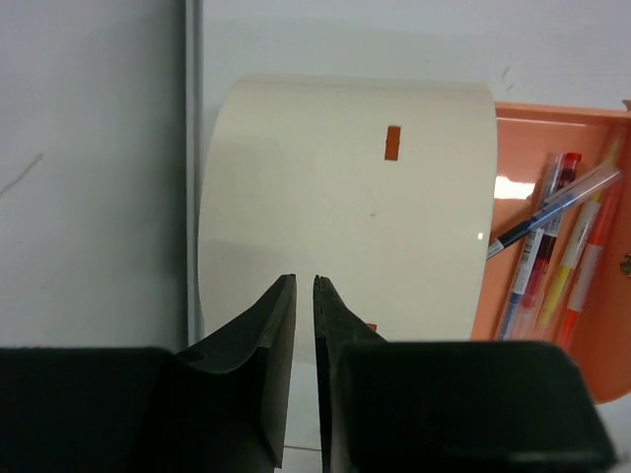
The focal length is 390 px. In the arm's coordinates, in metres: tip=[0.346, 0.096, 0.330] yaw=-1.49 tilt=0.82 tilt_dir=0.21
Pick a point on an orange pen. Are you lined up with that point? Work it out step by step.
Orange pen: pixel (590, 260)
Where the gripper would land if it went straight down: (323, 262)
Offset right in the picture ≈ 0.178 m
Offset up in the picture ≈ -0.006 m
Picture right, in the arm's axes = (cos(yaw), sin(yaw)) = (cos(-1.49), sin(-1.49)) = (0.081, -0.997)
Picture up, in the arm's axes = (-sin(yaw), cos(yaw)) = (0.997, 0.081)
Move = offset right * picture right + offset up * picture up = 0.178 * (0.081, -0.997) + (-0.006) * (0.997, 0.081) = (0.008, -0.178) m
Target = tip + move = (0.346, 0.096) + (0.008, -0.178) = (0.354, -0.082) m
Distance to move = sqrt(0.008^2 + (-0.178)^2) = 0.178 m
Lined up (within 0.02 m)? 0.178 >= 0.02, so no
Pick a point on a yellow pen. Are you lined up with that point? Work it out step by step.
Yellow pen: pixel (588, 214)
Where the gripper would land if it went straight down: (323, 262)
Offset right in the picture ≈ 0.175 m
Offset up in the picture ≈ 0.025 m
Picture right, in the arm's axes = (cos(yaw), sin(yaw)) = (cos(-1.49), sin(-1.49)) = (0.081, -0.997)
Picture up, in the arm's axes = (-sin(yaw), cos(yaw)) = (0.997, 0.081)
Move = offset right * picture right + offset up * picture up = 0.175 * (0.081, -0.997) + 0.025 * (0.997, 0.081) = (0.039, -0.172) m
Target = tip + move = (0.346, 0.096) + (0.039, -0.172) = (0.385, -0.076) m
Distance to move = sqrt(0.039^2 + (-0.172)^2) = 0.176 m
Lined up (within 0.02 m)? 0.176 >= 0.02, so no
